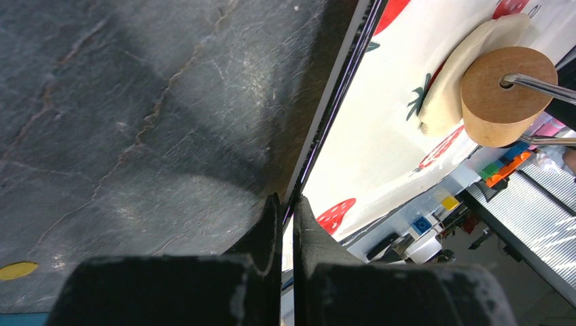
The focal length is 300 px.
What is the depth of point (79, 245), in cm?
9.9
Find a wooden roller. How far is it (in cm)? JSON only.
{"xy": [502, 109], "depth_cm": 15.6}
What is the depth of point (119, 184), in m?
0.089
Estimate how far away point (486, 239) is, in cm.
375.8
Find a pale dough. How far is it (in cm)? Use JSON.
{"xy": [496, 34], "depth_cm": 15.1}
